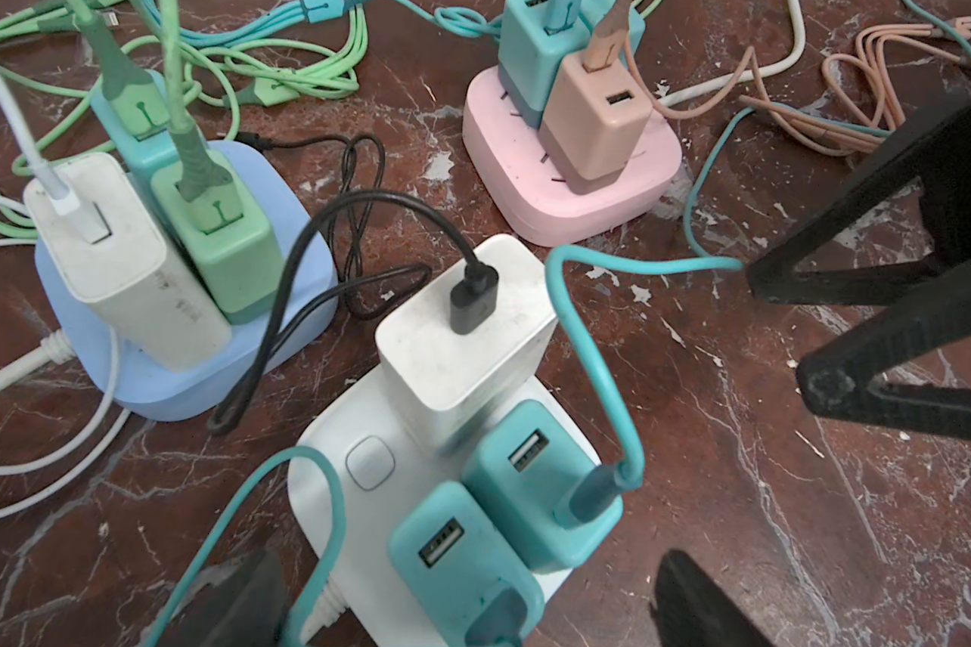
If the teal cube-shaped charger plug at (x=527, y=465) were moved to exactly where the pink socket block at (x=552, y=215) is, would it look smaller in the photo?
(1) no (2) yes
2
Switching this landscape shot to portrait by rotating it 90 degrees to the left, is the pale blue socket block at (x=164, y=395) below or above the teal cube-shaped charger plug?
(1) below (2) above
1
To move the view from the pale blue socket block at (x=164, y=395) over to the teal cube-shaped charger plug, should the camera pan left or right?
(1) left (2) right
2
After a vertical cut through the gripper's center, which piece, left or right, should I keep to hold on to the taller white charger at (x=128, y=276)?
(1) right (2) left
2
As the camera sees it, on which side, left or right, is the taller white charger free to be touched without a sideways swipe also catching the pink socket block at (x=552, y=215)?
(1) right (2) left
2
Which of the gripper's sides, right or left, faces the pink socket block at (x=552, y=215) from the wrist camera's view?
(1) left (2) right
2
